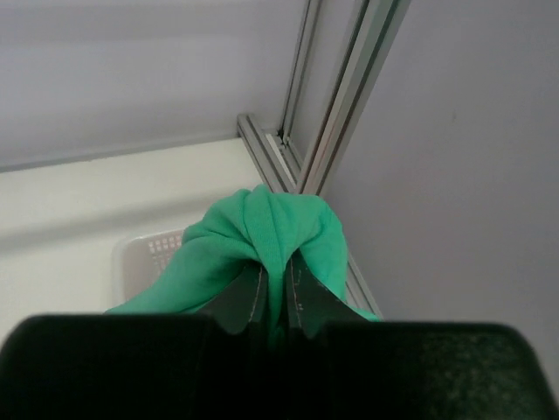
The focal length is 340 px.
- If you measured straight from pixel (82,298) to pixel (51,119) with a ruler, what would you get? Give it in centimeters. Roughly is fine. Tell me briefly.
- It's about 35 centimeters.
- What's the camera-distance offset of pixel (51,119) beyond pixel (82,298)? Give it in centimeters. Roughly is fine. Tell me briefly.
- I'd say 10 centimeters.
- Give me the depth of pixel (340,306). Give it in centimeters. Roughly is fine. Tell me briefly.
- About 8 centimeters.
